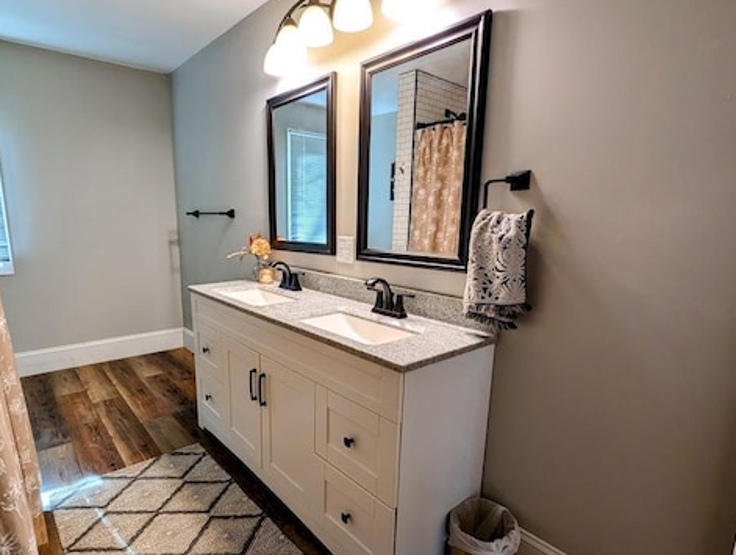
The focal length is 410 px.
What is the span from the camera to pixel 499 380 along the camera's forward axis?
4.90 ft

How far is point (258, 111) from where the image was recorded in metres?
2.46

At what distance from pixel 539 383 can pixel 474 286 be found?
0.39 meters

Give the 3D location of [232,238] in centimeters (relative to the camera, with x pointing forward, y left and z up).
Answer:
(283, 99, 27)

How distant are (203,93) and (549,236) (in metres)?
2.66

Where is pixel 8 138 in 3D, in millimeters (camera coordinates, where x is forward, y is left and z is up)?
(2640, 2560, 987)

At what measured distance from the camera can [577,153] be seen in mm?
1293

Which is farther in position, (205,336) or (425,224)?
(205,336)

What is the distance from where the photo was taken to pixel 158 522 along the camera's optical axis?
1556 mm

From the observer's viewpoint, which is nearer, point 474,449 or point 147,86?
point 474,449

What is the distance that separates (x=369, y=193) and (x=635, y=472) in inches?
52.7

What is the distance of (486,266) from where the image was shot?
135 cm

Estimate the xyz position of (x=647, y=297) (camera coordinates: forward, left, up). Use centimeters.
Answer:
(120, -73, -6)

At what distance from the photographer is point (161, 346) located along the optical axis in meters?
3.55

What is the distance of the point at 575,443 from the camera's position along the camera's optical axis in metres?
1.34

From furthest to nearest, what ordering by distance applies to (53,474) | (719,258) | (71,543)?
1. (53,474)
2. (71,543)
3. (719,258)

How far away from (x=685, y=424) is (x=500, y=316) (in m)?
0.52

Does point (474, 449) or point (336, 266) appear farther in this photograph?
point (336, 266)

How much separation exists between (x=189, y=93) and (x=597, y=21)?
2.83 m

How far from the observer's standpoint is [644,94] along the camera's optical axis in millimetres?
1183

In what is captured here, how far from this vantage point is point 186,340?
3.63m

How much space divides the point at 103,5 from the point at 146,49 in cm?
64

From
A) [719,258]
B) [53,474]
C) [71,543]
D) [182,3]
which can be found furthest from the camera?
[182,3]
